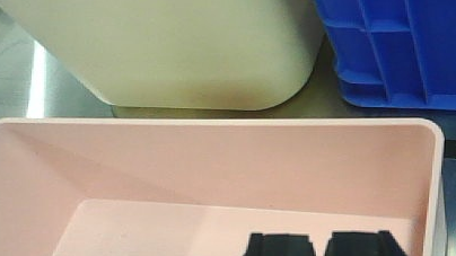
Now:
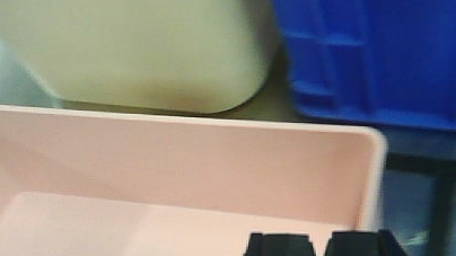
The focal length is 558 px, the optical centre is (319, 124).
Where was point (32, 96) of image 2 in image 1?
[87, 104]
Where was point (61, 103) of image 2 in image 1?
[113, 110]
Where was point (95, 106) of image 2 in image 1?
[147, 110]
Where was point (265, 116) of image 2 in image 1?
[314, 111]
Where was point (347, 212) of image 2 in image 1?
[409, 205]
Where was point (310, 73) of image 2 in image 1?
[357, 63]
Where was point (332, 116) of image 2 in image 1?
[383, 105]
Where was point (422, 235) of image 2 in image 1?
out of view
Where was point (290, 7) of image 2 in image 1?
out of view
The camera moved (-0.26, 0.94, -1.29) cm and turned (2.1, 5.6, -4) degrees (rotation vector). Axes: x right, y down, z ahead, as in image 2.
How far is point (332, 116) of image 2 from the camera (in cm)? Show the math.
In image 1: (383, 105)
Lens distortion: small
With the camera's turn undone = (383, 105) rotated by (-2.1, -5.6, 4) degrees = (329, 128)
Shift in y = 128 - 116 = 12 px
Pixels from centre = 128 - 124 = 4 px
Depth = (focal length · move down - pixels from centre · move ahead) / shift = (558 · 0.94 - 4 · (-1.29)) / 12 = (524.52 - (-5.16)) / 12 = 529.68 / 12 = 44.1 cm
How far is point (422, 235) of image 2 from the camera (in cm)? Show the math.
In image 1: out of view, so can't triangulate
Estimated depth ≈ 37.1 cm
